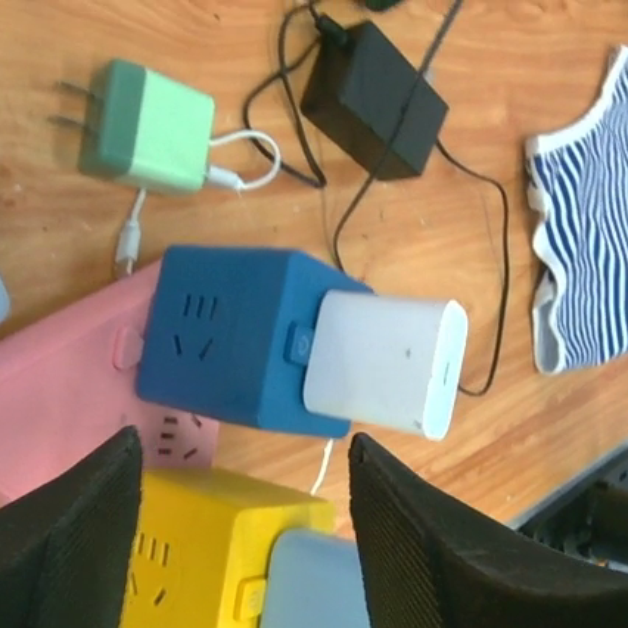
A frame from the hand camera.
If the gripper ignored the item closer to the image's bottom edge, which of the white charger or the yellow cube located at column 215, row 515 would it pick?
The white charger

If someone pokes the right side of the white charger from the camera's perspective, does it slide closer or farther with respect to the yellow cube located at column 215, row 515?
Closer

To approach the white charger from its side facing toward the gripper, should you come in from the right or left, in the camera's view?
Left

